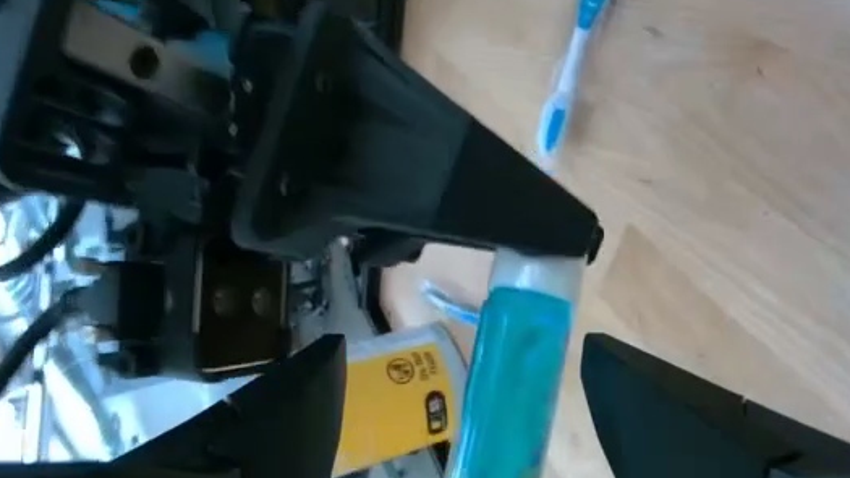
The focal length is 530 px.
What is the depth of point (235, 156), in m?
0.13
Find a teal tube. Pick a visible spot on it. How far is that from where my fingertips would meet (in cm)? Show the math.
Where the fingertips would meet: at (462, 351), depth: about 11.0 cm
Teal tube: at (527, 316), depth: about 11.8 cm
Ahead = object depth - fingertip depth = 11.8 - 11.0 = 0.8 cm
Right of the fingertips: about 1.5 cm
Down from the fingertips: about -0.6 cm
Total distance = sqrt(ahead^2 + right^2 + down^2) = sqrt(0.8^2 + 1.5^2 + (-0.6)^2) = 1.8 cm
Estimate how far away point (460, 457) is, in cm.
11.9
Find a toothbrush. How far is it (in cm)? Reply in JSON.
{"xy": [556, 107], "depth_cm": 26.4}
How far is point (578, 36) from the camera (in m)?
0.25
